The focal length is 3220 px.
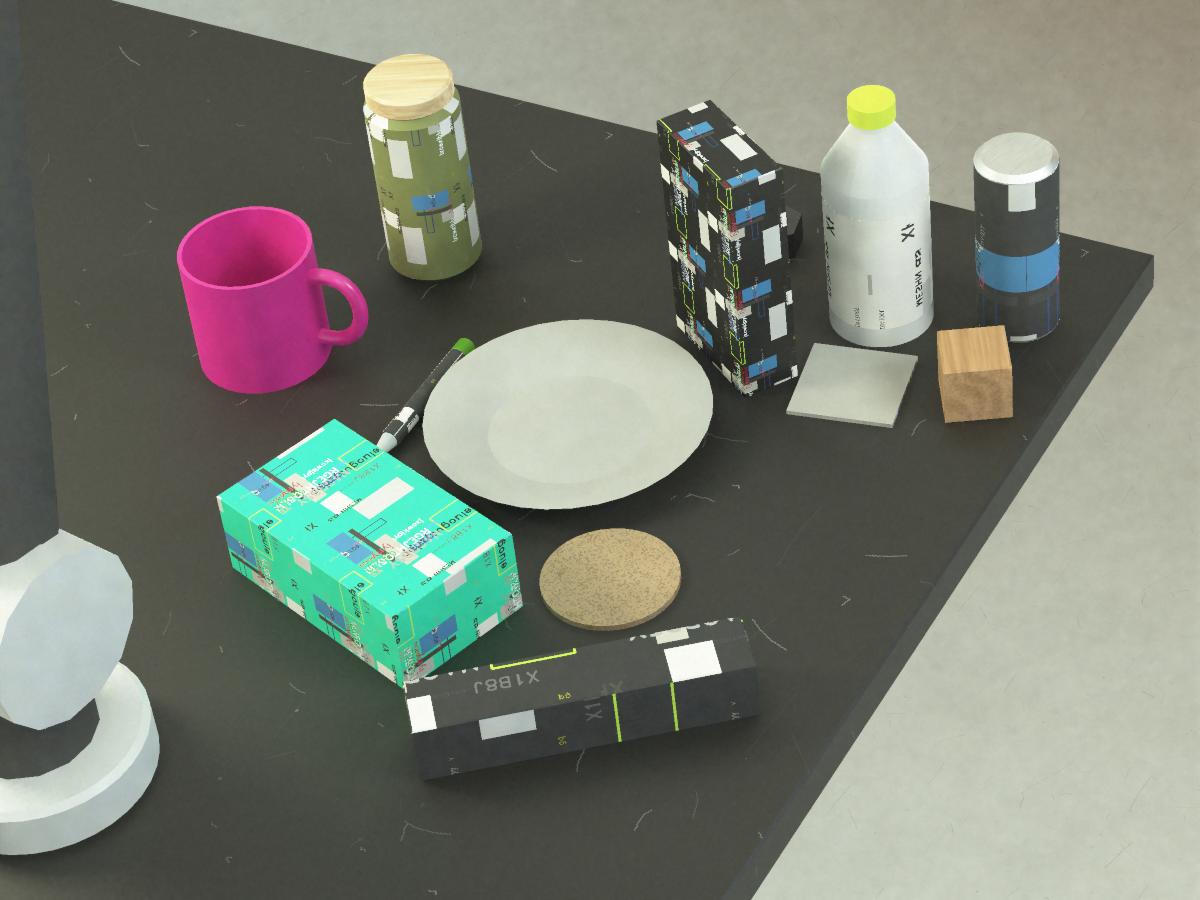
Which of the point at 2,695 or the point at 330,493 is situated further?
the point at 330,493

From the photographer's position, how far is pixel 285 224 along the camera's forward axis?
83.24 inches

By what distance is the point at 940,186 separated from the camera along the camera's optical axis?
3.23 metres

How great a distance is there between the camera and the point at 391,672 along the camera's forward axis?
1.89 meters

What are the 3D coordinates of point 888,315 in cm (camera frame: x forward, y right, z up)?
(206.5, 18.5, 8.6)

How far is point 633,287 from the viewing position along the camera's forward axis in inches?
84.81

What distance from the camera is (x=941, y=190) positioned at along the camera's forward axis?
10.580ft

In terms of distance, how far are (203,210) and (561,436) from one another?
37.8cm

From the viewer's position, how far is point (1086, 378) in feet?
6.79

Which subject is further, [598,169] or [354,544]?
[598,169]

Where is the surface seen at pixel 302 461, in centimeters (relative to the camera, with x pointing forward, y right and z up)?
(195.8, -18.1, -0.7)

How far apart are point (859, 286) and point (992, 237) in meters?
0.09

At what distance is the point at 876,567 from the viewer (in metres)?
1.93

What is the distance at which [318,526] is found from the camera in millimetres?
1912

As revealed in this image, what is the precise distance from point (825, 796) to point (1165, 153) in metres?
0.93

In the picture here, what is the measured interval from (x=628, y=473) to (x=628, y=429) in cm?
4.9
